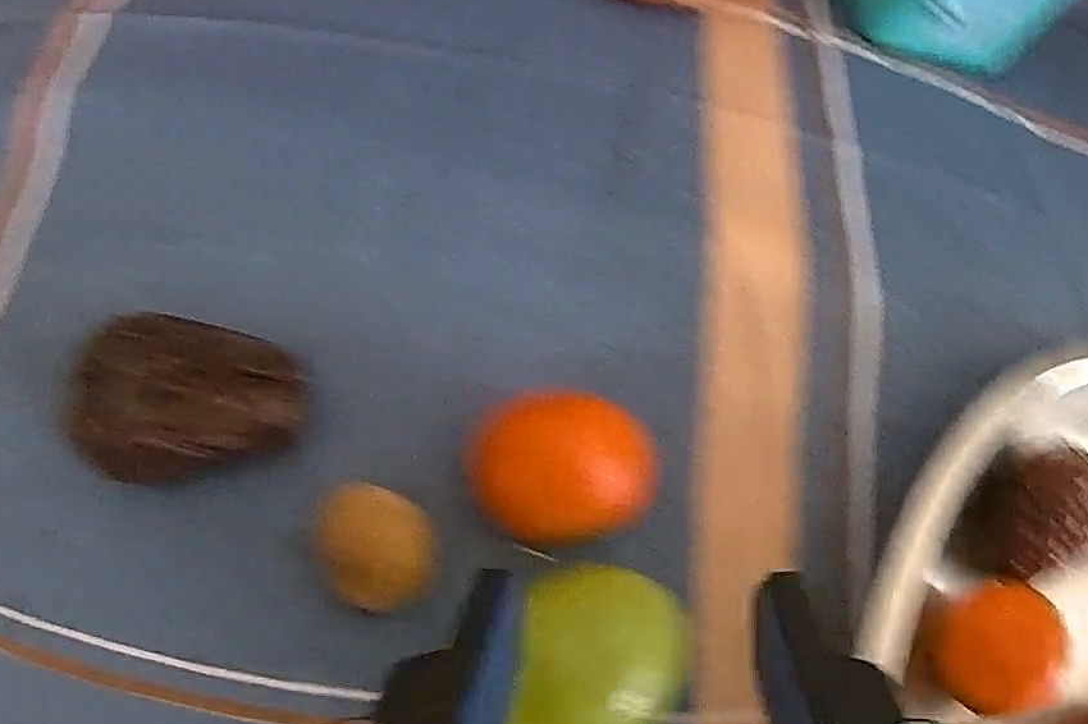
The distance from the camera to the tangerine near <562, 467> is 15.3cm.
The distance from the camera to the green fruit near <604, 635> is 14.2cm.
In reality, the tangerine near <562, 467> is 3.9cm wide.
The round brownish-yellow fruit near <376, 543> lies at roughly 14.9cm from the camera.
